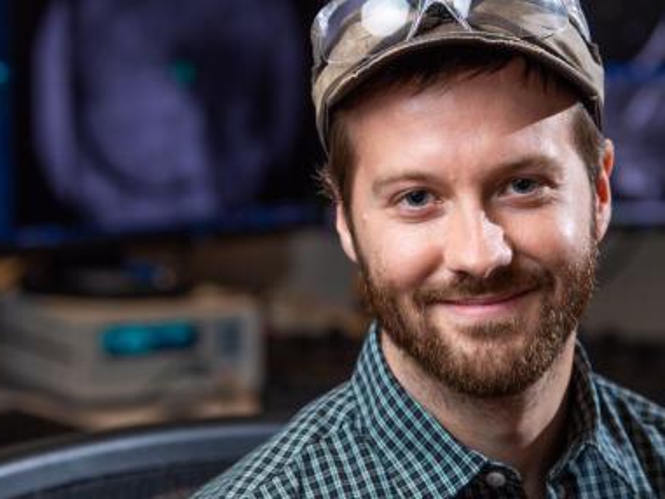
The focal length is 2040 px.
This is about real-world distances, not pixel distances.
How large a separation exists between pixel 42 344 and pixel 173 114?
0.35 meters

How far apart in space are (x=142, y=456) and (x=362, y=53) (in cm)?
37

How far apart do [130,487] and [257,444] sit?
0.11 meters

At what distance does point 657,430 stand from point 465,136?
0.33 metres

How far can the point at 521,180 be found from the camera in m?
1.25

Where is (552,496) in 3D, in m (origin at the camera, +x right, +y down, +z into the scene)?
(0.14, 0.16, 1.31)

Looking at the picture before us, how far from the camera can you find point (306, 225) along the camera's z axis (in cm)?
283

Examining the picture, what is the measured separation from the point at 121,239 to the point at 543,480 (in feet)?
4.81

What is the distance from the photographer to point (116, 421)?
255 cm

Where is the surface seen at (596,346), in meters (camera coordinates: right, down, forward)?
(0.33, 0.12, 2.55)

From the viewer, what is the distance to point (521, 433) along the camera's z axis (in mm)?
1300

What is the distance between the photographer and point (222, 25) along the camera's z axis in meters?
2.70

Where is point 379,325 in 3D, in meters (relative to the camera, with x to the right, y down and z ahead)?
(0.03, 0.05, 1.32)

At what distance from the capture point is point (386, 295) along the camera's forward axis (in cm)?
127

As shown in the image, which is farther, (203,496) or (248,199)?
(248,199)

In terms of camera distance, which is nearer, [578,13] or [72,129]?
[578,13]

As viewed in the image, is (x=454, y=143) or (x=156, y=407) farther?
(x=156, y=407)

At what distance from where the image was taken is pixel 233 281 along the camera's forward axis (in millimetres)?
3047

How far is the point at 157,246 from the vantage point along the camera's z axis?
2975mm

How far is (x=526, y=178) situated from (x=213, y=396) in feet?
4.73

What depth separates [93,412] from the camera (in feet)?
8.50
